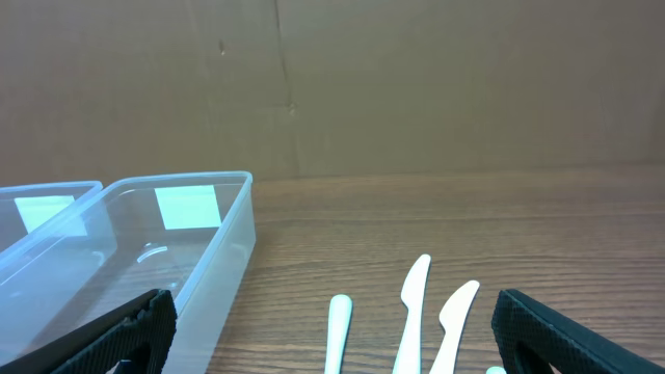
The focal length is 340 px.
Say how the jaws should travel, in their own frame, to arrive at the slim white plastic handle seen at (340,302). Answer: right 0.010 m; down 0.183 m; forward 0.194 m
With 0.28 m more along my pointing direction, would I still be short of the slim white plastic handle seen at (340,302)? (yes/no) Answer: no
